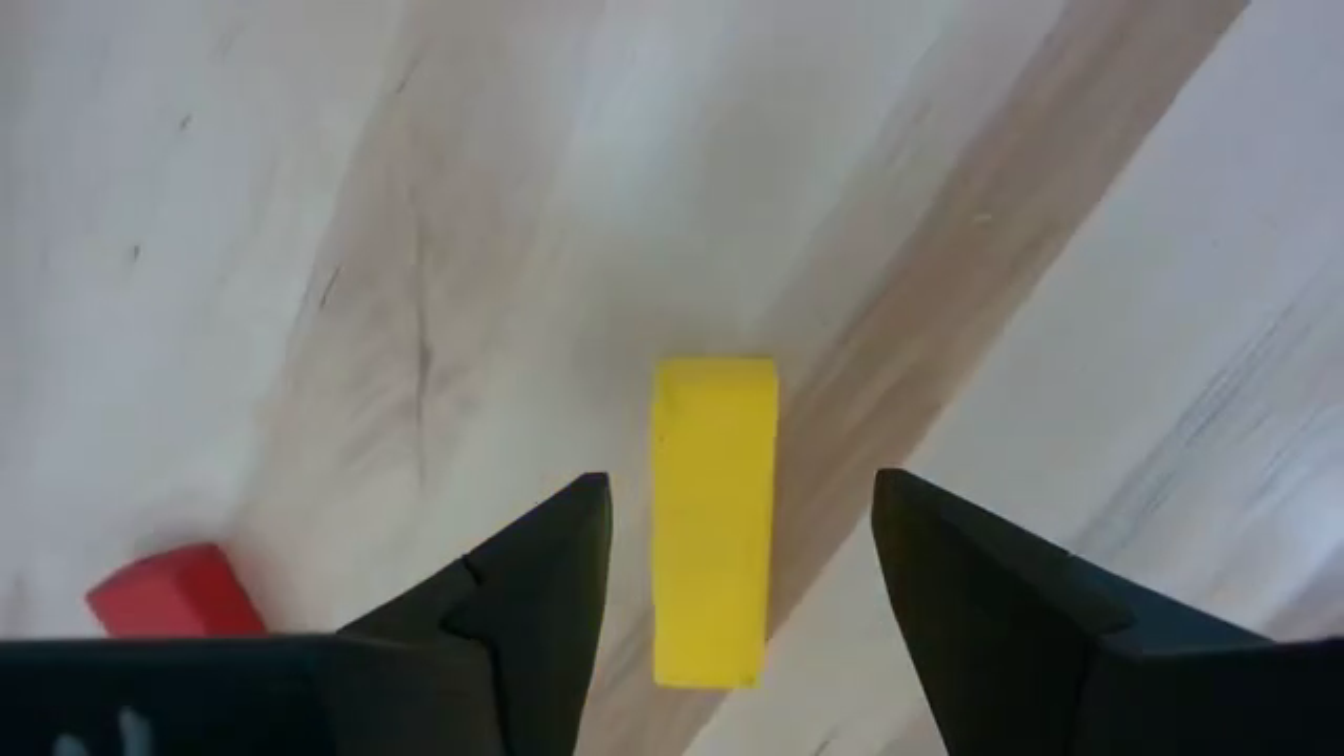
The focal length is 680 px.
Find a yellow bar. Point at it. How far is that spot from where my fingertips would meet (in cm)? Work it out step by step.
Where the fingertips would meet: pixel (741, 503), depth ≈ 11.0 cm
Yellow bar: pixel (715, 517), depth ≈ 12.9 cm
Ahead = object depth - fingertip depth = 12.9 - 11.0 = 1.9 cm
Right of the fingertips ≈ -0.3 cm
Down from the fingertips ≈ 0.6 cm
Straight-line distance = sqrt(ahead^2 + right^2 + down^2) = sqrt(1.9^2 + (-0.3)^2 + 0.6^2) = 2.0 cm
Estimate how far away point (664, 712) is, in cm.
17.7
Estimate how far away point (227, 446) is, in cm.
16.0
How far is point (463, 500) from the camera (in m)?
0.16
